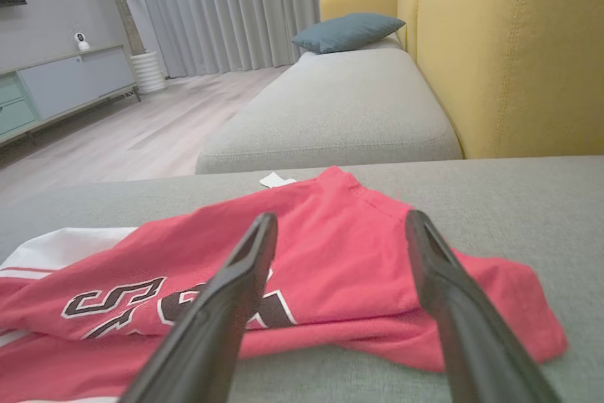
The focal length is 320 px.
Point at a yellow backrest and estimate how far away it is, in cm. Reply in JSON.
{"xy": [566, 22], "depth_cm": 41.5}
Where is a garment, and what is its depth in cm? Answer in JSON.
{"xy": [65, 295], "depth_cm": 23.6}
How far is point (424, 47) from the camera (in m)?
1.142
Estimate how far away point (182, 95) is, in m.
2.929
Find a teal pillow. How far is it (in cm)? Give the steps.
Pixel: (343, 33)
Edges: (299, 46), (398, 19)
Span in the image = √((398 - 299)² + (46 - 19)²) = 103 px
Real span ≈ 53.9 cm
Depth = focal length × real span / span in the image = 320 × 53.9 / 103 = 167.5 cm
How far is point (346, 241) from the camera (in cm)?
27.9
